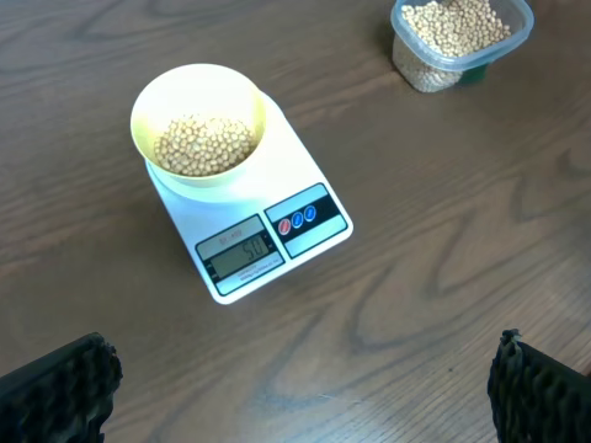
Prompt: up/down in my cam frame to face the pale yellow bowl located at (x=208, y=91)
Response: Up.

Prompt: How far ahead of the fingertips is the display, measured along the gripper's pointing direction?
Response: 25.3 centimeters.

Prompt: What is the fingertip distance to the white scale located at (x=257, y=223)?
Response: 29.2 centimeters.

Prompt: What is the projected distance from the fingertips to the pale yellow bowl along the approach direction?
Response: 32.8 centimeters.

Prompt: Does the pale yellow bowl appear on the left or right relative to the tool tip?
Response: Left.

